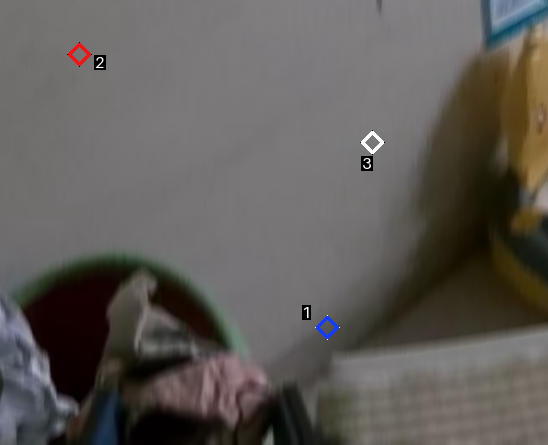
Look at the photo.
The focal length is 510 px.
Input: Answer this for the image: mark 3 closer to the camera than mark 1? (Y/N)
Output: Y
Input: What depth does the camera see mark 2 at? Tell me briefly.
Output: Depth: 34.9 cm.
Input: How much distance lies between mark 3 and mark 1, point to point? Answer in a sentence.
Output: I get 29.8 cm.
